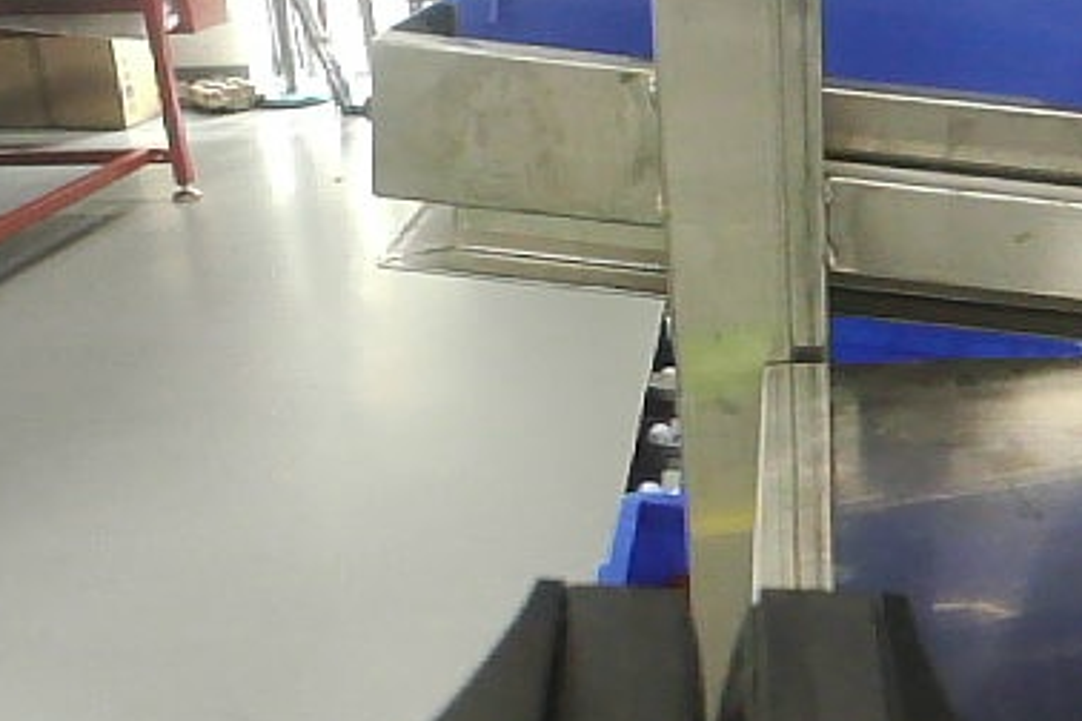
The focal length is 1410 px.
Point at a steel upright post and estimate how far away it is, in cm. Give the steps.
Position in the image: (734, 95)
Endpoints: (667, 239), (821, 236)
Apparent size = sqrt((821 - 667)**2 + (239 - 236)**2) = 154 px
Real size ~ 6.2 cm
Depth = focal length * real size / apparent size = 1410 * 6.2 / 154 = 56.8 cm
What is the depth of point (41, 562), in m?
1.99
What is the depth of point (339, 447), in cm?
230.3
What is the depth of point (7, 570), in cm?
197.2
